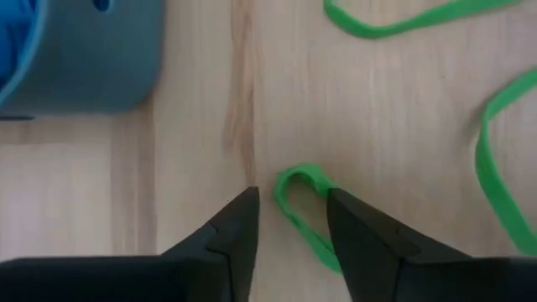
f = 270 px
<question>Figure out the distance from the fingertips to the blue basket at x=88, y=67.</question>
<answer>0.083 m.</answer>
